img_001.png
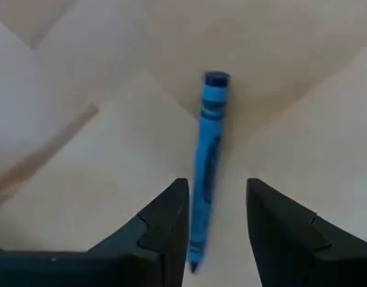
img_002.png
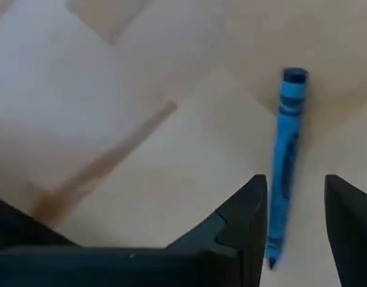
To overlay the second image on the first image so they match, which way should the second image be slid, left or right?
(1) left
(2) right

1

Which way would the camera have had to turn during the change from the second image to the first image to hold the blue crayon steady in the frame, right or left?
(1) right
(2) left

2

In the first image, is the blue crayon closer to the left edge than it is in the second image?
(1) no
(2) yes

2

